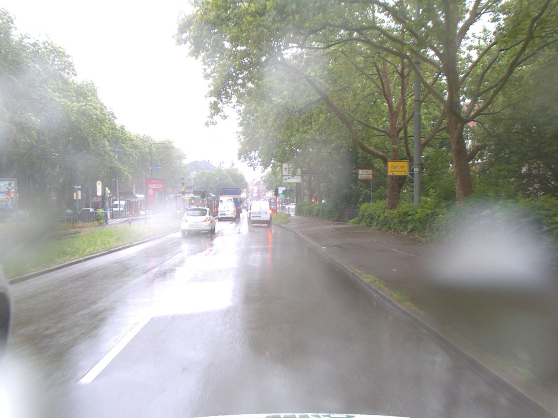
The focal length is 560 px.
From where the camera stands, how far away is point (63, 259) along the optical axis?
1523 cm

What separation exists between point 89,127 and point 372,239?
49567 mm

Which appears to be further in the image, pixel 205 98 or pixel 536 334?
pixel 205 98

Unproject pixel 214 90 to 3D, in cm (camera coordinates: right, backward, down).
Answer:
(-285, -2497, -501)

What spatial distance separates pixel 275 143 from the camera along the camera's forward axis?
1846 inches

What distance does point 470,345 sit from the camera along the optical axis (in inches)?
238

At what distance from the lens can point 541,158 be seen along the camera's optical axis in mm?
35356

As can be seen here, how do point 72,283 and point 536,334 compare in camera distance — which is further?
point 72,283

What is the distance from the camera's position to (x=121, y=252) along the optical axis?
1930 cm

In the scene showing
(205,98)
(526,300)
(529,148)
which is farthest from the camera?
(529,148)

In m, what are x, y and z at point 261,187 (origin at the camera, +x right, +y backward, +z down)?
(-1.75, -56.59, -2.07)

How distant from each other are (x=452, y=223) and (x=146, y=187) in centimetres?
2186

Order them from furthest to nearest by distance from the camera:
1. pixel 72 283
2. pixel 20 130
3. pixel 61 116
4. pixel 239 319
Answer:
pixel 61 116, pixel 20 130, pixel 72 283, pixel 239 319

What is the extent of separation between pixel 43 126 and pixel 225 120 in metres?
34.8

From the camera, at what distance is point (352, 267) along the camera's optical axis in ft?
45.5

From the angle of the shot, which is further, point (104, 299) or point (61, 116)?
point (61, 116)

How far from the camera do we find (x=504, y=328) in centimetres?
660

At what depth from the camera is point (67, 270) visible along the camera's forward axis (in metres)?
13.9

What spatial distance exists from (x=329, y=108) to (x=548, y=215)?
24.6 metres

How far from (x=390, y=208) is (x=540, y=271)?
1936cm

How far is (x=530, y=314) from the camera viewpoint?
7.36 metres

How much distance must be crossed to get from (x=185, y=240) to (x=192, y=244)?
0.44m

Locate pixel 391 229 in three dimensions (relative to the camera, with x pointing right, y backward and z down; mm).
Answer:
(5778, -28832, 992)
